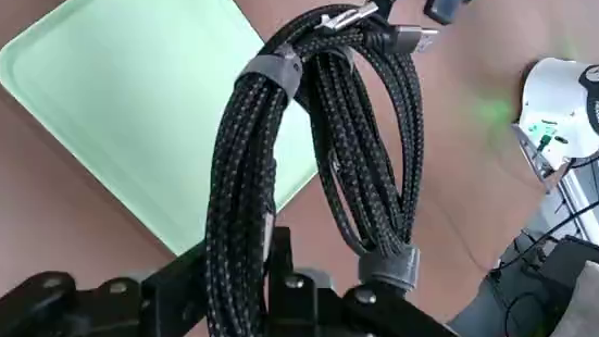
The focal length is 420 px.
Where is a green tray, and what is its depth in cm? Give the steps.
Position in the image: (126, 72)
Endpoints: (82, 163), (237, 8)
Size in pixels = √((237 - 82)² + (163 - 8)²) = 219 px
Real size ≈ 27.2 cm
Depth = focal length × real size / size in pixels = 420 × 27.2 / 219 = 52.2 cm
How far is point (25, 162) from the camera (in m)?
0.474
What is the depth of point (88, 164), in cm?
50.0
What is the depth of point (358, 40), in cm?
16.7
